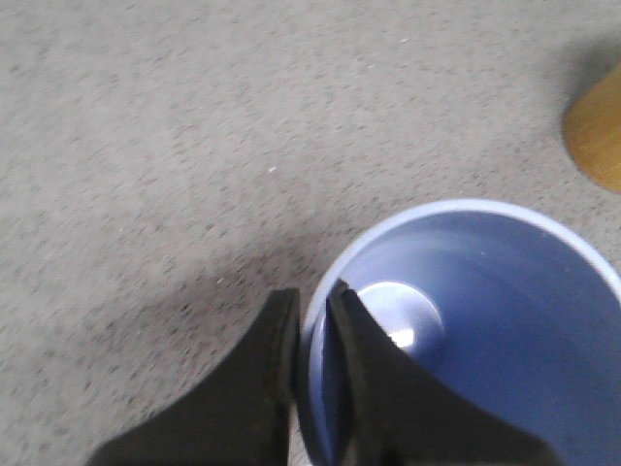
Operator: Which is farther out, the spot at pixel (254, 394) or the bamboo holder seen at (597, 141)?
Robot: the bamboo holder seen at (597, 141)
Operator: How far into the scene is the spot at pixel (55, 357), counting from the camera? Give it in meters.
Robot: 0.245 meters
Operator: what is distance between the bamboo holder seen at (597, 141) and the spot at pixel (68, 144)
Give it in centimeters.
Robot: 32.4 centimeters
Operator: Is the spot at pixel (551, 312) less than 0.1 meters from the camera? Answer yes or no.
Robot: no
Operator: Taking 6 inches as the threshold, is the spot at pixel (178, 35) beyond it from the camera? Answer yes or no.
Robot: yes
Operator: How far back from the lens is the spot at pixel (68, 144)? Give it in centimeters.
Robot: 28.3 centimeters
